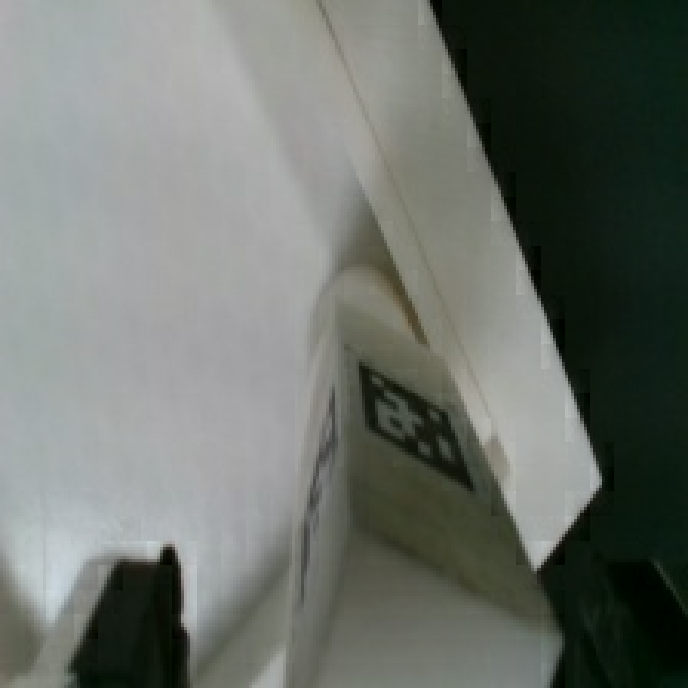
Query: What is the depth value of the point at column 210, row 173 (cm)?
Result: 14.1 centimeters or so.
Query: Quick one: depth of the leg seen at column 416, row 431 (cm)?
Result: I'd estimate 9.1 centimeters.
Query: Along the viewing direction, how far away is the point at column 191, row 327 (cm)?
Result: 14.7 centimeters from the camera.
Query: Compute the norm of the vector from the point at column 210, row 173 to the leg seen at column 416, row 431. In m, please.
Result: Best guess: 0.082 meters.
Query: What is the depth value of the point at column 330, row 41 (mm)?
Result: Close to 112 millimeters.
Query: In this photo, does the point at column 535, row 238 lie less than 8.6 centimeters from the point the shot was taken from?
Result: No.
